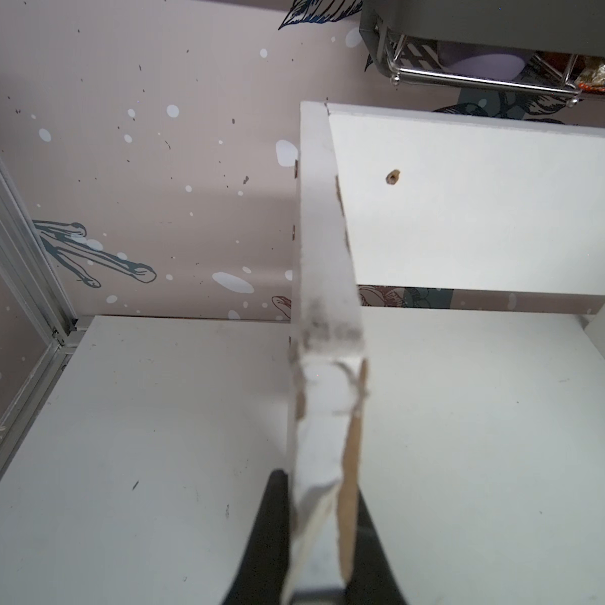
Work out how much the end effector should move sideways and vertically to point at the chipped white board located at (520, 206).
It needs 9.4 centimeters to the right and 5.2 centimeters up.

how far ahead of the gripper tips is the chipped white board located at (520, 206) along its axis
9.5 centimeters forward.

